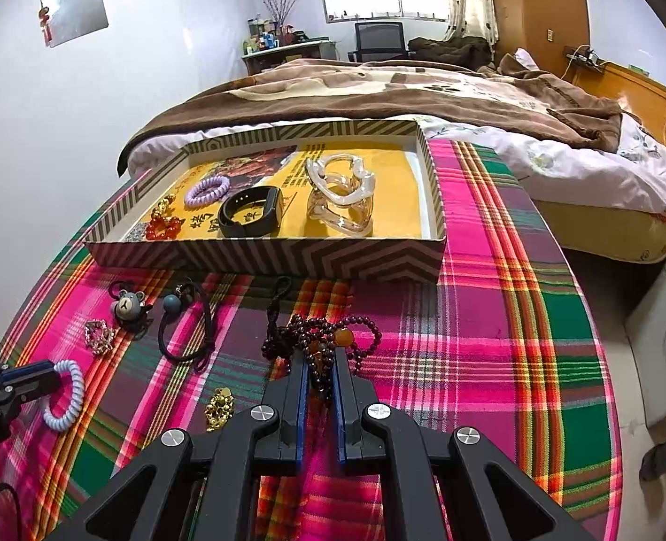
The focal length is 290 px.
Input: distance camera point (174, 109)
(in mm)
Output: approximately 752 millimetres
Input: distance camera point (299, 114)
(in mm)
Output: approximately 638 millimetres
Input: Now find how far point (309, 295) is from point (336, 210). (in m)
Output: approximately 0.088 metres
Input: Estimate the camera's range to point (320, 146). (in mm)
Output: approximately 343 millimetres
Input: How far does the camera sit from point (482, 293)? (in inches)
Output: approximately 6.4 inches
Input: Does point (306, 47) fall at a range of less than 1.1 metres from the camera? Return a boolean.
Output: false
